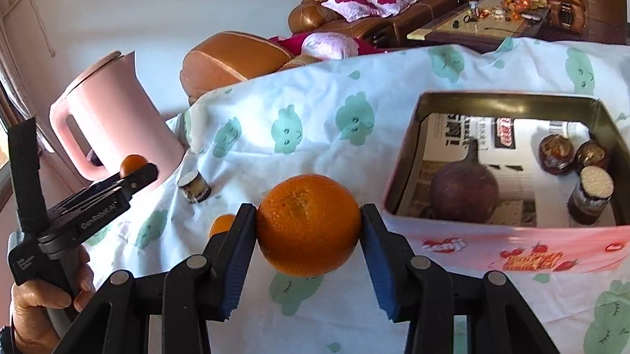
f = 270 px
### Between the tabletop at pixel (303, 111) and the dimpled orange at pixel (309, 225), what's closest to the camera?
dimpled orange

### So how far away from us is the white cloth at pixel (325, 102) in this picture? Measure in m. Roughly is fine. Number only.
0.32

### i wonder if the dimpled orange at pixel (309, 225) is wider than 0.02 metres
yes

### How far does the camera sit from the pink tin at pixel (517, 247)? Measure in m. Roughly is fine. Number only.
0.11

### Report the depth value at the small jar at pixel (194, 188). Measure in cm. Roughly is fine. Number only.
29

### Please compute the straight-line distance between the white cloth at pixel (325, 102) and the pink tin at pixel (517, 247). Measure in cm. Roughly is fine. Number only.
25

